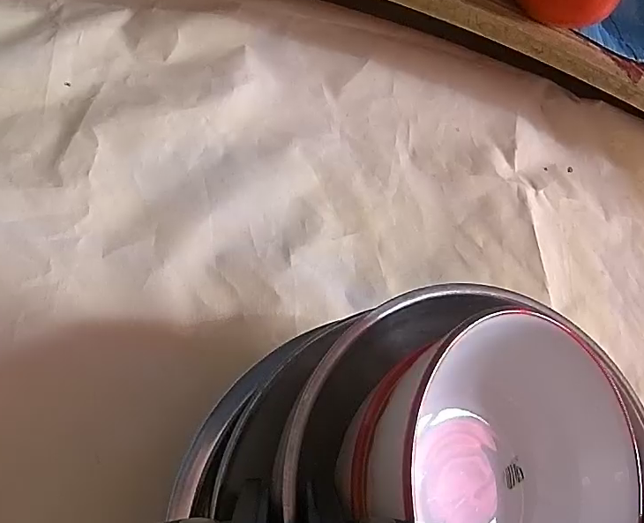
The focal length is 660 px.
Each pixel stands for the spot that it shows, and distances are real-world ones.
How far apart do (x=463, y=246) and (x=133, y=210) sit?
0.462 feet

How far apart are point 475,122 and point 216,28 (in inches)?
5.48

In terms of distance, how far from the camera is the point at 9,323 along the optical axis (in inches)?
7.44

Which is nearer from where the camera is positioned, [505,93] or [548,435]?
[548,435]

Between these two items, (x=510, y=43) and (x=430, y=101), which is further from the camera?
(x=430, y=101)

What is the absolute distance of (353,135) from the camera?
0.991 ft

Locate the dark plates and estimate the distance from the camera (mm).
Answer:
(274, 399), 156 mm

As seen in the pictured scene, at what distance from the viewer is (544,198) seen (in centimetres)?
32.9

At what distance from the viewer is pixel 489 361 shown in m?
0.167

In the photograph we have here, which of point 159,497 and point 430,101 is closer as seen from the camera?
point 159,497

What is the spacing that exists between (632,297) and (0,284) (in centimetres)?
29.1

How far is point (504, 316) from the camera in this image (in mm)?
160

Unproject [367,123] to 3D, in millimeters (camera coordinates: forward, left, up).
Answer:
(310, -22, 65)

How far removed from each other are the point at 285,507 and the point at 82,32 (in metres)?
0.233

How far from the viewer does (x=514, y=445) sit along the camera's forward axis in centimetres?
18.0

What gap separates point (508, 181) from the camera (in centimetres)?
32.2

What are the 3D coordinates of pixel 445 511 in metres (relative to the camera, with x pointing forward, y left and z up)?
(0.164, -0.033, -0.065)

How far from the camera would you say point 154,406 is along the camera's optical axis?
196 mm
